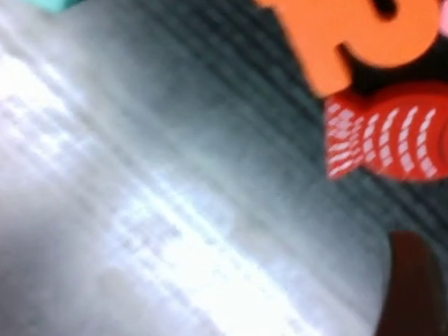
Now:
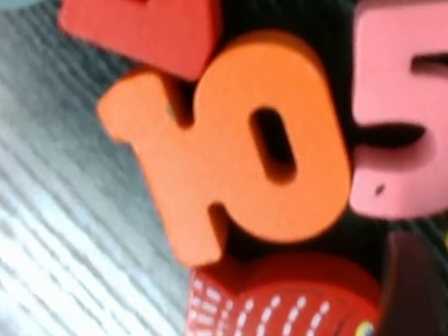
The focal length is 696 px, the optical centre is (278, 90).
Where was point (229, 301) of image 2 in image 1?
[358, 118]
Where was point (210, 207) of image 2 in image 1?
[336, 47]
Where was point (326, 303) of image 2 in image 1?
[432, 109]
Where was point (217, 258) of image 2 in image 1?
[346, 85]
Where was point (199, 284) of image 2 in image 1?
[333, 108]
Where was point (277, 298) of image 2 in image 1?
[395, 110]
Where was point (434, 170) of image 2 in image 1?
out of view
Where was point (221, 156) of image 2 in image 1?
[341, 6]
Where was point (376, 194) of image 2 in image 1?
out of view
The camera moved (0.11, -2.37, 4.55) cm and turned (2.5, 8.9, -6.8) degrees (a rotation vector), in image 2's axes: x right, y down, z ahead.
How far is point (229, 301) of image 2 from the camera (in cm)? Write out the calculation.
Same point in image 1: (358, 118)
Lens distortion: small
Corrected for the turn = (358, 118) rotated by (-2.5, -8.9, 6.8) degrees = (244, 151)
Parallax in y = 151 − 301 = -150 px
Pixels from centre = 151 − 90 = 61 px
Depth = (focal length × move down − pixels from centre × move ahead) ÷ parallax = (696 × (-2.37) − 61 × 4.55) ÷ (-150) = (-1649.52 − 277.55) ÷ (-150) = -1927.07 ÷ (-150) = 12.8 cm
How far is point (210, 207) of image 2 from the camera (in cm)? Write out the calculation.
Same point in image 1: (336, 47)
Lens distortion: small
Corrected for the turn = (336, 47) rotated by (-2.5, -8.9, 6.8) degrees = (231, 78)
Parallax in y = 78 − 207 = -129 px
Pixels from centre = 78 − 90 = -12 px
Depth = (focal length × move down − pixels from centre × move ahead) ÷ parallax = (696 × (-2.37) − (-12) × 4.55) ÷ (-129) = (-1649.52 − (-54.6)) ÷ (-129) = -1594.92 ÷ (-129) = 12.4 cm
